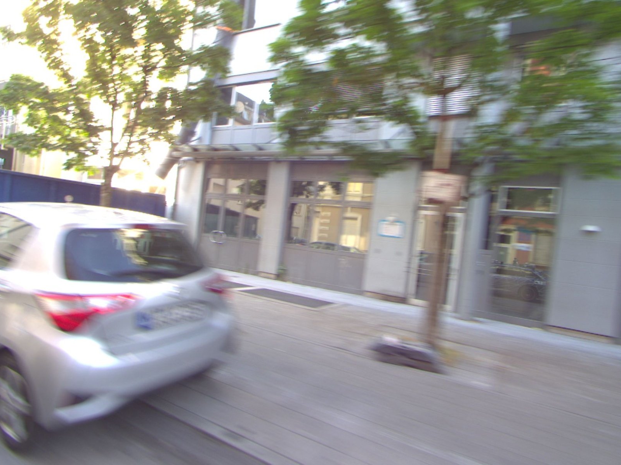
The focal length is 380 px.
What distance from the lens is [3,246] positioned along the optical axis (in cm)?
320

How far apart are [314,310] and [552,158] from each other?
4549 millimetres

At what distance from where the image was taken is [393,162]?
5.26m

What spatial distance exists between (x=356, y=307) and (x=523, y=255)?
3780mm

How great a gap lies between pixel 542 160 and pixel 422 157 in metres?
1.41

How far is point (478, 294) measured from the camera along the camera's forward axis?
349 inches

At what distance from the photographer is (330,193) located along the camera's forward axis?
53.6ft

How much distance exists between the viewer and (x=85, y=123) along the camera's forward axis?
8.70 metres

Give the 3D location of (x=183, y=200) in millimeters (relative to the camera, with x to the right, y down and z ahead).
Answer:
(-4513, -1076, 13401)

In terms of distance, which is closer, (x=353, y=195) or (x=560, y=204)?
(x=560, y=204)

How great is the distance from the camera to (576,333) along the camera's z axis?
7911 millimetres

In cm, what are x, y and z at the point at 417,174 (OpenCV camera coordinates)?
(261, -136, 956)

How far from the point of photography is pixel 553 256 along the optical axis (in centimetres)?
823

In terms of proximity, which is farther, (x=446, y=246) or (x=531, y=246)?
(x=531, y=246)

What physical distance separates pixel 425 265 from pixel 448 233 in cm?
812

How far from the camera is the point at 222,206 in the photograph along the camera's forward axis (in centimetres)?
1269

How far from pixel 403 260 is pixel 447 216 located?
175 inches

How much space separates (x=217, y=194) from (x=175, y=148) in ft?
15.5

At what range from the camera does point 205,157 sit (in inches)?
453

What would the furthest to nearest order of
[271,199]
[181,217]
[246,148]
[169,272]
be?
1. [181,217]
2. [271,199]
3. [246,148]
4. [169,272]

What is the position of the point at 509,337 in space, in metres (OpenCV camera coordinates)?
(3.61, 1.85, 7.07)

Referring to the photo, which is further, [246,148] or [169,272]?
[246,148]

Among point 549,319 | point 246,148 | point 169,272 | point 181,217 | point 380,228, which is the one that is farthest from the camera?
point 181,217
